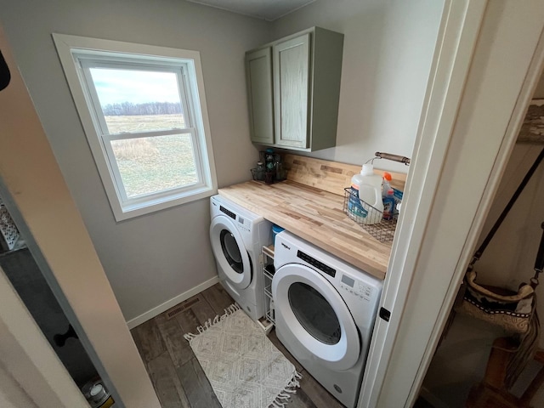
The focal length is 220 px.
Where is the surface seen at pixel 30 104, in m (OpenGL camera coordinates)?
(-0.29, 0.12, -0.26)

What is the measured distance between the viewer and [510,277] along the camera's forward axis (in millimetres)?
879

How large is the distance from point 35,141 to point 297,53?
1.49m

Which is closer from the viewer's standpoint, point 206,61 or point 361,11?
point 361,11

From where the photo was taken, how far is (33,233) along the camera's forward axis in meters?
0.29

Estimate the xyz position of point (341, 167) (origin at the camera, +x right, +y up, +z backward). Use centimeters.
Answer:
(53, 29, -168)

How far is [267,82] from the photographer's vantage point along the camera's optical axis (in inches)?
65.1

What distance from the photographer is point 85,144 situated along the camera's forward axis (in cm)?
130

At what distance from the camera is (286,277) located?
4.01 ft

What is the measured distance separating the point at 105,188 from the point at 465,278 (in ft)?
6.48

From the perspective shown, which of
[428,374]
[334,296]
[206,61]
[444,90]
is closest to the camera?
[444,90]

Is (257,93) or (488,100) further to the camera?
(257,93)

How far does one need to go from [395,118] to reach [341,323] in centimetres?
123

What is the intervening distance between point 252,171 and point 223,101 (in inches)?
25.4

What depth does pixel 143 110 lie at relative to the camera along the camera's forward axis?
157 cm

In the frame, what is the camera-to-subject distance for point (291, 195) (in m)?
1.68

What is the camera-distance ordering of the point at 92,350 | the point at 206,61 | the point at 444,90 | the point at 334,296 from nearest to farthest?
the point at 92,350 → the point at 444,90 → the point at 334,296 → the point at 206,61

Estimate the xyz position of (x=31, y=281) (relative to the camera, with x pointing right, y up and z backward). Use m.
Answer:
(-0.43, -0.14, -0.39)

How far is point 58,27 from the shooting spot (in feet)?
3.67

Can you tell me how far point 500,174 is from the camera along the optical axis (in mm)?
467

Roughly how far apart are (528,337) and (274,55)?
1.93 m

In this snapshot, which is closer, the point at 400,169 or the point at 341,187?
the point at 400,169

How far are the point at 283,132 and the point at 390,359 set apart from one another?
4.82 feet
